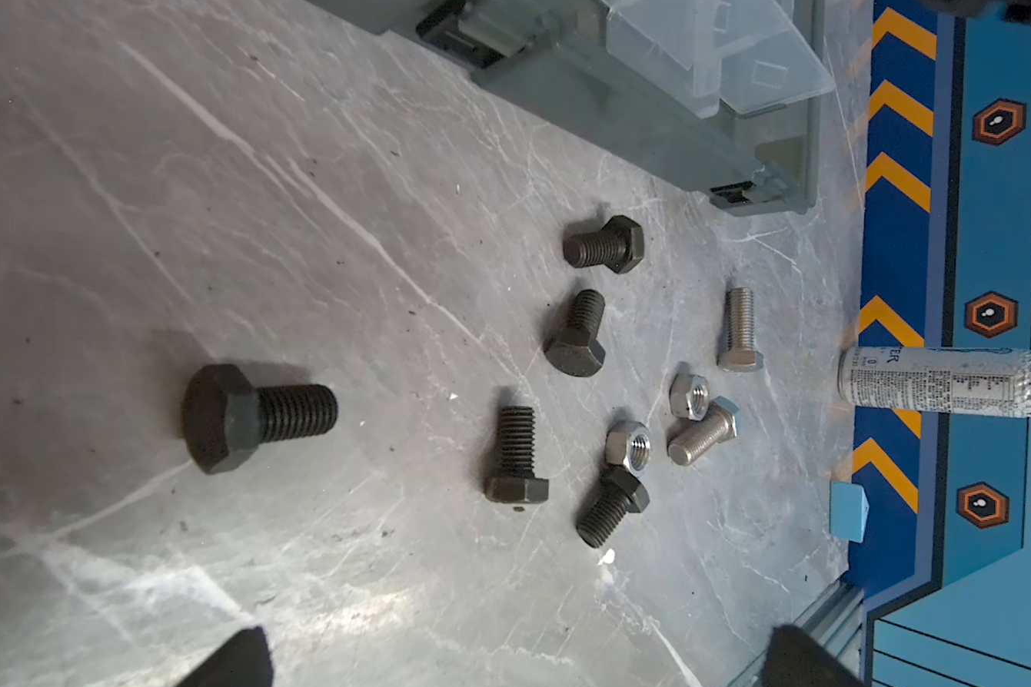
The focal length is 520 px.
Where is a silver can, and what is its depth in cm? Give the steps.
Position in the image: (942, 382)
Edge pixels: (939, 411), (943, 349)
Size in pixels = √((943 − 939)² + (411 − 349)²) = 62 px
Physical size ≈ 5.4 cm
Distance from the camera = focal length × physical size ÷ size in pixels = 520 × 5.4 ÷ 62 = 45.3 cm
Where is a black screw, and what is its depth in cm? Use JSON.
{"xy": [260, 415], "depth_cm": 12.4}
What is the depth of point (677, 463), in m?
0.30
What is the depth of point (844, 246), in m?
0.53
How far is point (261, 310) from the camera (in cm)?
14.1
